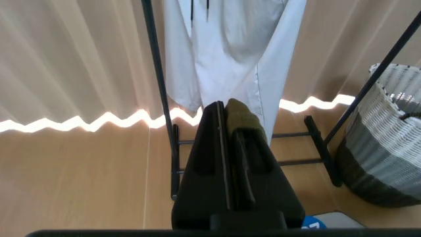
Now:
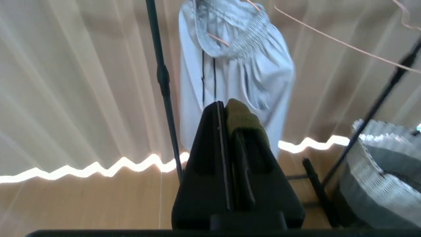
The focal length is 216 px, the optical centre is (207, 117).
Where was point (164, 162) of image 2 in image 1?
[152, 118]
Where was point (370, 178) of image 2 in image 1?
[386, 125]
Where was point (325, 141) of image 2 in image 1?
[330, 101]
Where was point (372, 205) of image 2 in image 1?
[384, 156]
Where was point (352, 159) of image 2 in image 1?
[366, 107]
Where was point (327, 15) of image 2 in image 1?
out of view
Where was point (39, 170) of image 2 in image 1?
[13, 123]
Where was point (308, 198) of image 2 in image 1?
[308, 155]
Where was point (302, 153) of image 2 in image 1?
[305, 112]
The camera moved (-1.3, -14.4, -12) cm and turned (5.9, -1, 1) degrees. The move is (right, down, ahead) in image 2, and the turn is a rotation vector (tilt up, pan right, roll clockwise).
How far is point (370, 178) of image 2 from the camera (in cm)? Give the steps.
In image 1: (386, 125)
Lens distortion: small
With the camera's turn undone = (386, 125) rotated by (-5.9, 1, -1) degrees = (394, 144)
Parallax in y = 144 - 178 = -34 px
Pixels from centre = 144 - 117 = 27 px
Depth = (focal length · move down - pixels from centre · move ahead) / parallax = (216 · (-14.4) - 27 · (-12)) / (-34) = (-3110.4 - (-324)) / (-34) = -2786.4 / (-34) = 82.0 cm
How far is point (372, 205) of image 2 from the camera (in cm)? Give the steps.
In image 1: (384, 156)
Lens distortion: small
With the camera's turn undone = (384, 156) rotated by (-5.9, 1, -1) degrees = (396, 177)
Parallax in y = 177 - 205 = -28 px
Pixels from centre = 177 - 117 = 60 px
Depth = (focal length · move down - pixels from centre · move ahead) / parallax = (216 · (-14.4) - 60 · (-12)) / (-28) = (-3110.4 - (-720)) / (-28) = -2390.4 / (-28) = 85.4 cm
